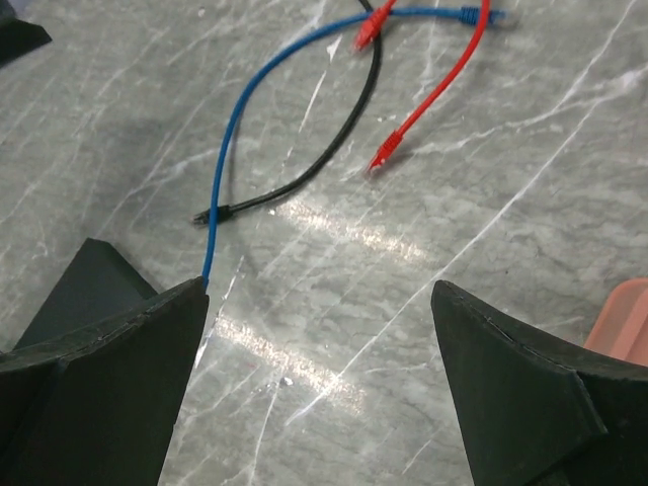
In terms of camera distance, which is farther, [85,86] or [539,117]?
[85,86]

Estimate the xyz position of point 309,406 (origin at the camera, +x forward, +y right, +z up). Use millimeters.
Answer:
(306, -17, -128)

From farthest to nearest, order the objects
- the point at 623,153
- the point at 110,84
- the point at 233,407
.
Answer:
the point at 110,84 > the point at 233,407 > the point at 623,153

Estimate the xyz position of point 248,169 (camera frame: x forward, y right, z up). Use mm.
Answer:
(371, -77, 66)

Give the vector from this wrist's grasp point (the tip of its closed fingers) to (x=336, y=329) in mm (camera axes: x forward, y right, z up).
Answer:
(162, 9, -51)

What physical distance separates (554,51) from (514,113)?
0.185 ft

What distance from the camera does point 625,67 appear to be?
0.911 ft

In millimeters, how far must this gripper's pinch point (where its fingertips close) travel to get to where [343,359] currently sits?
171

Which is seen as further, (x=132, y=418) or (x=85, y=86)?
(x=85, y=86)

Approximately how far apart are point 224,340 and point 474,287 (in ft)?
0.690

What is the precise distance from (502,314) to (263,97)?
33.6 cm

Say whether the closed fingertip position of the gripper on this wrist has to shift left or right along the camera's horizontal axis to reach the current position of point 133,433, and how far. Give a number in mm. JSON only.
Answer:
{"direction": "left", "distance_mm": 43}

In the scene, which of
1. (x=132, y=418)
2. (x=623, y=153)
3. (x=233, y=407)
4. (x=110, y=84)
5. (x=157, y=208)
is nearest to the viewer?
(x=132, y=418)

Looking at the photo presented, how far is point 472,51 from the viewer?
0.984 feet

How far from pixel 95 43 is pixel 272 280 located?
1.315 feet

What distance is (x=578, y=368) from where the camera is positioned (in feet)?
0.225

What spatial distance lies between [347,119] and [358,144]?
0.91 inches

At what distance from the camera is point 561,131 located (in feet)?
0.931

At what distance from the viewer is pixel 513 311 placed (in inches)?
10.67

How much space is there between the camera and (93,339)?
3.47 inches

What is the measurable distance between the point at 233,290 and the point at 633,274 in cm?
29.7

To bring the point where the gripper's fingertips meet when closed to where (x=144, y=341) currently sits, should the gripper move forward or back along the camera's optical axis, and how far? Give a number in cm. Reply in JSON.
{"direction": "back", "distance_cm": 4.8}

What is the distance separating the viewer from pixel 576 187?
0.273 m

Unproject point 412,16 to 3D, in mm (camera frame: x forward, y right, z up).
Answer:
(344, 70, 195)

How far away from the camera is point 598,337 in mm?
241

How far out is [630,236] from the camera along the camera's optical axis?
0.256 metres

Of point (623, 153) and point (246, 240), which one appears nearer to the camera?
point (623, 153)
